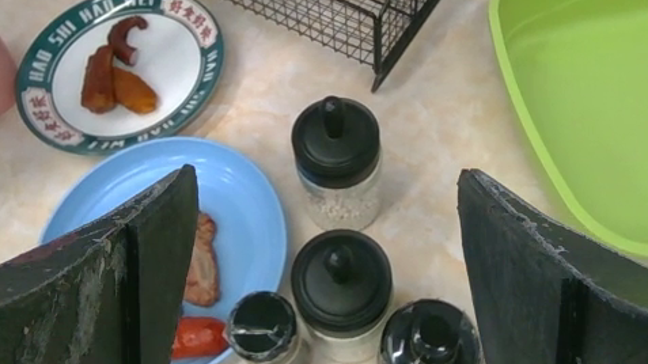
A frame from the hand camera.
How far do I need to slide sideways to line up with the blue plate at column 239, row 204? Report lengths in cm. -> 8.1 cm to the left
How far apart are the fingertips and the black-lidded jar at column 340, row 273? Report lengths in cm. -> 20.5 cm
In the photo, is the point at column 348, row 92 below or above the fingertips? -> above
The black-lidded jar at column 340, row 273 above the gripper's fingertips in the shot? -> no
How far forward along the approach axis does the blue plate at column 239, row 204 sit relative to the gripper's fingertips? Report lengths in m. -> 0.170 m
